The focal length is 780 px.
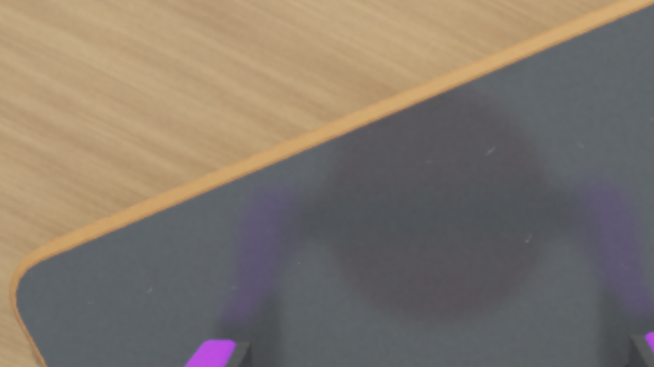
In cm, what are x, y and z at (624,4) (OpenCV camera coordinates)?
(4.7, -2.8, 11.7)

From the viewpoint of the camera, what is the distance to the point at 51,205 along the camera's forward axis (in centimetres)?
14.5

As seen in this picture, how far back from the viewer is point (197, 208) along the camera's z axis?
13.3 centimetres

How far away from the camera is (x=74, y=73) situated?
13.9 centimetres

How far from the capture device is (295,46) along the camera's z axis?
0.133m

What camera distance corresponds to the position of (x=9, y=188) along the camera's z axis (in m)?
0.145

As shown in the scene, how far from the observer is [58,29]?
0.138 m

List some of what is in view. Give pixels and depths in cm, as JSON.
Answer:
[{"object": "phone", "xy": [495, 246], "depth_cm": 12.8}]

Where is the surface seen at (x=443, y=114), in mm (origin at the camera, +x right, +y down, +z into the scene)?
(19, -11, 124)

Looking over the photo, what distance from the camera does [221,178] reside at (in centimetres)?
13.2

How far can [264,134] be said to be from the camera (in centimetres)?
13.7
